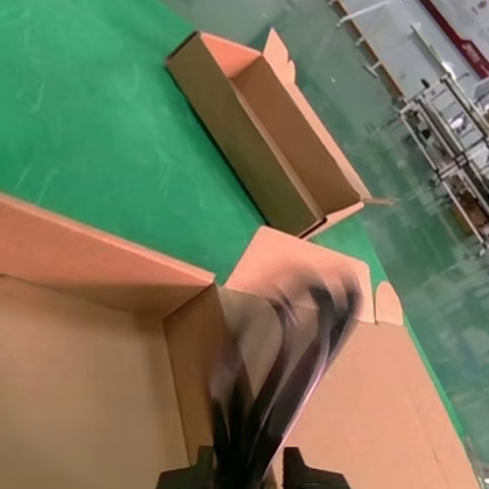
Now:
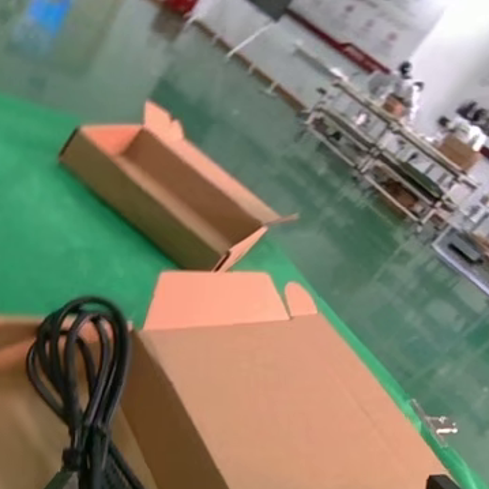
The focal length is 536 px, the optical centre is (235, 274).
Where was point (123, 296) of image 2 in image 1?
[199, 234]
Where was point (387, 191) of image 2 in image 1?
[461, 204]
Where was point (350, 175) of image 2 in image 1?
[429, 177]
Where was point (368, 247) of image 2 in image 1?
[426, 254]
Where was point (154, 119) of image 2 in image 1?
[274, 51]
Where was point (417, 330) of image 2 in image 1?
[451, 352]
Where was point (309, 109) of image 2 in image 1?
[407, 98]
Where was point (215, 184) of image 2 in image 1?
[322, 141]
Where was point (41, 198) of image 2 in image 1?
[138, 98]
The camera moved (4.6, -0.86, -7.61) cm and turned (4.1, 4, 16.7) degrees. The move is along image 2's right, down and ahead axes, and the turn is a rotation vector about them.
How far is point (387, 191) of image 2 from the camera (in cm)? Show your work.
Same point in image 1: (461, 204)
Lens distortion: small
With the camera's turn undone = (461, 204) rotated by (-4.1, -4, -16.7) degrees = (394, 189)
Parallax in x = 394 - 387 = 7 px, too small to triangulate
Estimated depth: about 550.9 cm
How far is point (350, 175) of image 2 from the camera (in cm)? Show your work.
Same point in image 1: (429, 177)
Lens distortion: small
With the camera's turn undone = (429, 177) rotated by (-4.1, -4, -16.7) degrees = (357, 173)
Parallax in x = 357 - 350 = 7 px, too small to triangulate
Estimated depth: about 555.5 cm
